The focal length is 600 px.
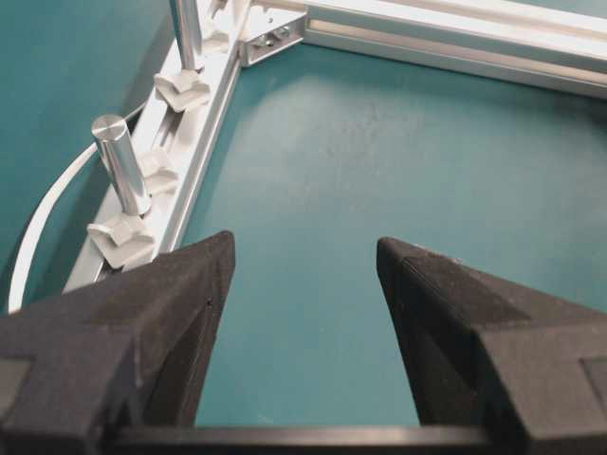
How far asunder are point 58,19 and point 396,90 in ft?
0.643

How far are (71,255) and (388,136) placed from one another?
0.542 ft

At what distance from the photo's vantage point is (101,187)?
28.9 centimetres

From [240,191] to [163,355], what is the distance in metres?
0.195

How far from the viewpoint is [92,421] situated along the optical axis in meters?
0.080

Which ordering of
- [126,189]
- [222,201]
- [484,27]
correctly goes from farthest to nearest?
[484,27] → [222,201] → [126,189]

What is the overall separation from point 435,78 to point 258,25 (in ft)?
0.333

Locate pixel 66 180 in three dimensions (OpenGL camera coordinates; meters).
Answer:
(-0.109, 0.021, -0.290)

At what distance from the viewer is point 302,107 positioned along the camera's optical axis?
318 mm

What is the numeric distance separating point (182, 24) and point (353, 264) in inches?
5.13

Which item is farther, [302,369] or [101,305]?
[302,369]

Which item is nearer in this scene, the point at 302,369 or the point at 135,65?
the point at 302,369

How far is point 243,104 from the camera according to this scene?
1.040 feet

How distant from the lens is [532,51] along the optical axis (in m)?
0.311

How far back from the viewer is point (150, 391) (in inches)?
3.83

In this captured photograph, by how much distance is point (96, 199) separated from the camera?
28.6cm

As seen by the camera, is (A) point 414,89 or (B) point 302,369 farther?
(A) point 414,89

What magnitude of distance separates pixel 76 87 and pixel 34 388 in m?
0.273

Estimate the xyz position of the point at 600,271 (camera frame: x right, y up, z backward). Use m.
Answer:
(0.143, -0.022, -0.279)

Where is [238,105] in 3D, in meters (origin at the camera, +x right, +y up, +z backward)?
(-0.029, 0.062, -0.316)

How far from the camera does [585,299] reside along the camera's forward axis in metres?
0.272

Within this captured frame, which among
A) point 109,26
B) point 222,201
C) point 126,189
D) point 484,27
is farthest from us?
point 109,26

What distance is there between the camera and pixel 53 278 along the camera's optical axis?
0.870 ft
